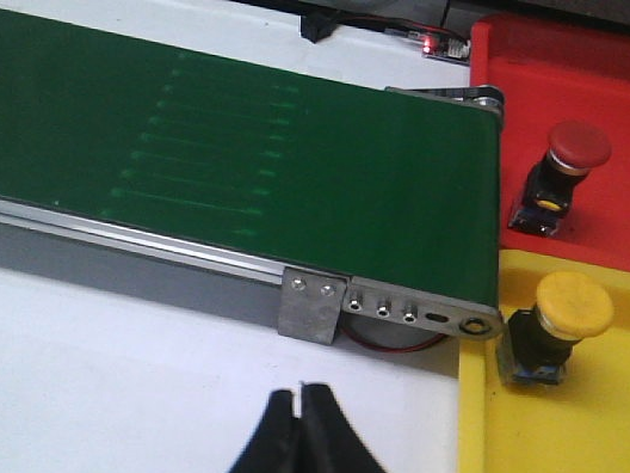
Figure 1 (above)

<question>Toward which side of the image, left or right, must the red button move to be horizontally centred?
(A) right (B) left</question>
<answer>B</answer>
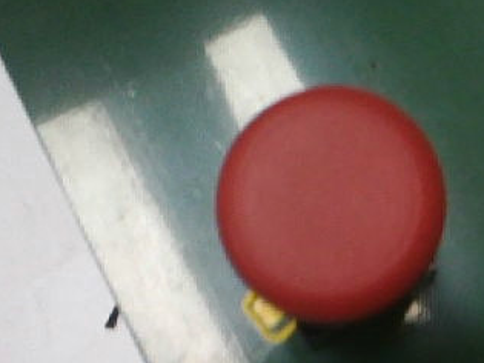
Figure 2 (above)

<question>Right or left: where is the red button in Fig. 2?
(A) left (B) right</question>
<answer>B</answer>
